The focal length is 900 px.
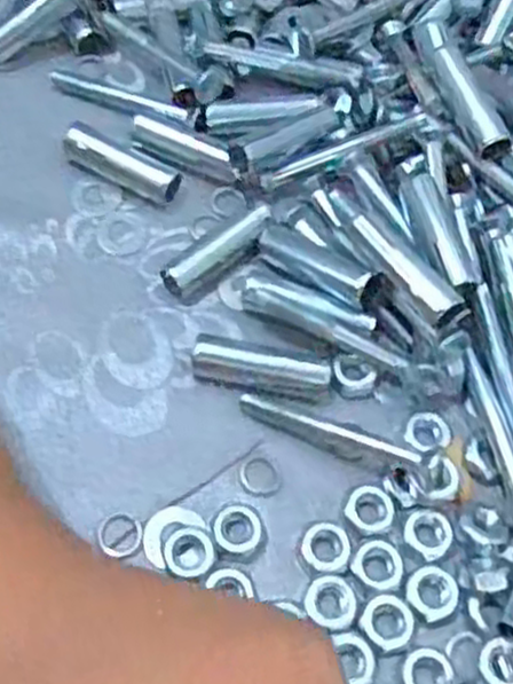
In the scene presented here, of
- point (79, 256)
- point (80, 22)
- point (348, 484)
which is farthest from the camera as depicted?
point (80, 22)

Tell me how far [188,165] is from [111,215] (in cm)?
3.0

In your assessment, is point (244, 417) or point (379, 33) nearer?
point (244, 417)

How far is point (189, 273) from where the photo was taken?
267 mm

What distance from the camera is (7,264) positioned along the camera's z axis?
0.890ft

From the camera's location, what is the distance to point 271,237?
0.276 meters

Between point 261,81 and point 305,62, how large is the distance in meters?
0.017

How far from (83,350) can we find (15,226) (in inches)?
1.95

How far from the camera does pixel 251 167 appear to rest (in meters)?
0.280

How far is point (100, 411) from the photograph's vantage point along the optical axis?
252 millimetres

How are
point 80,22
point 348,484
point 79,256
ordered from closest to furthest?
point 348,484, point 79,256, point 80,22

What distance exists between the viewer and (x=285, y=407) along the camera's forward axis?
0.255 m

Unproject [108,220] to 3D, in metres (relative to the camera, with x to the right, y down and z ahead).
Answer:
(-0.047, -0.038, 0.280)

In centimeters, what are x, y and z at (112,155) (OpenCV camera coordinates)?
(-4.7, -6.0, 28.6)

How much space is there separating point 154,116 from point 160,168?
0.023 m

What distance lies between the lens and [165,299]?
26.9cm

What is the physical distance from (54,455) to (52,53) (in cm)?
14.6

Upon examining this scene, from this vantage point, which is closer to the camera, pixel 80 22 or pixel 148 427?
pixel 148 427

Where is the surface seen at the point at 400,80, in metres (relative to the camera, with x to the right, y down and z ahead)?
(0.049, -0.089, 0.303)

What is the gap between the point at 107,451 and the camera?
0.809 ft

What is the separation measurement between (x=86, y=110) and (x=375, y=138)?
0.314ft

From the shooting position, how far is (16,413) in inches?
9.80
